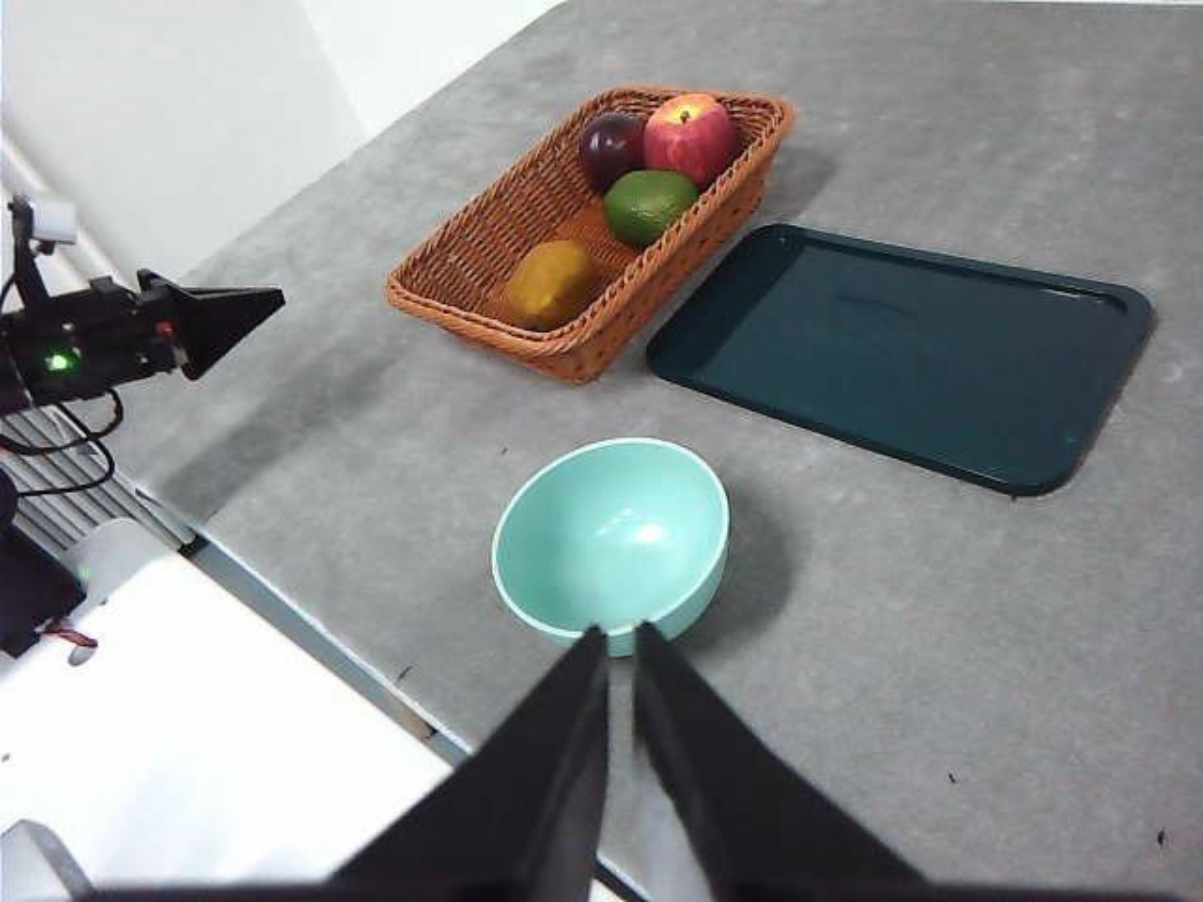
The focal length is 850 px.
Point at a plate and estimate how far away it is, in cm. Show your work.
Pixel: (905, 348)
Edges: (710, 274), (1114, 407)
Span in pixels = sqrt((1114 - 710)^2 + (407 - 274)^2) = 425 px
True span ≈ 27.1 cm
Distance from the camera = focal length * true span / span in pixels = 850 * 27.1 / 425 = 54.2 cm
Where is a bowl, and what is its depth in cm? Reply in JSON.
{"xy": [611, 536], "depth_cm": 46.2}
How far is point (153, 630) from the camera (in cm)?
52.6
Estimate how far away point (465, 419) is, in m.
0.58
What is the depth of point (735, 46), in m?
0.85
